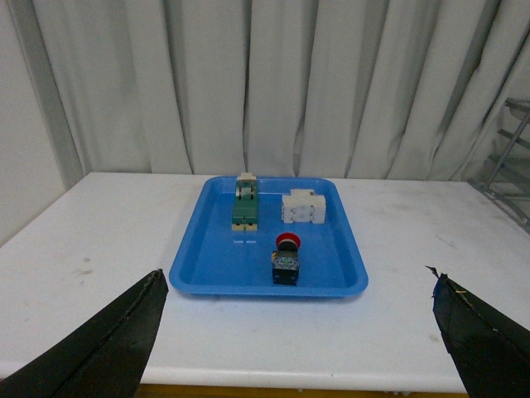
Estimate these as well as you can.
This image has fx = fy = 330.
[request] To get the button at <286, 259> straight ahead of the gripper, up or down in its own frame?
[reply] down
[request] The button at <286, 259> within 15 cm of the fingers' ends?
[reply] nope
